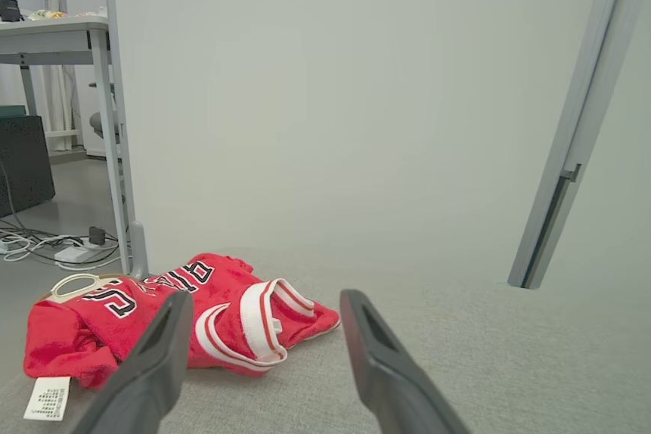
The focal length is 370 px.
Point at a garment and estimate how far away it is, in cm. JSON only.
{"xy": [256, 317], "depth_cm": 27.7}
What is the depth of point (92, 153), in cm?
349.8
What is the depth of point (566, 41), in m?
0.637
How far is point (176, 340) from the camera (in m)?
0.086
